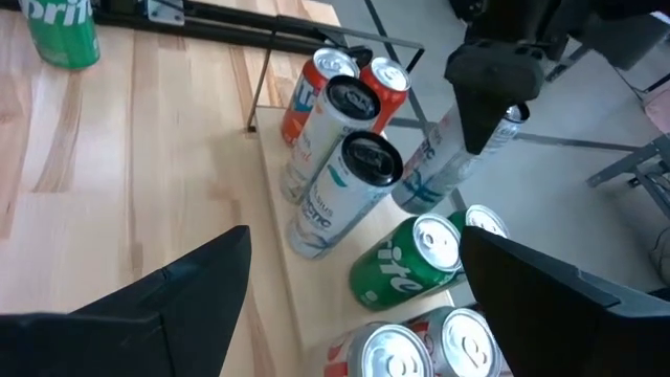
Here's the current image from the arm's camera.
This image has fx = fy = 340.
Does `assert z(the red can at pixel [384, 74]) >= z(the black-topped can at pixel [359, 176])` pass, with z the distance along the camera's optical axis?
yes

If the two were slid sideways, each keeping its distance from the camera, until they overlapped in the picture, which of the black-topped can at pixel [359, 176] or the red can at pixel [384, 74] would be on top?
the black-topped can

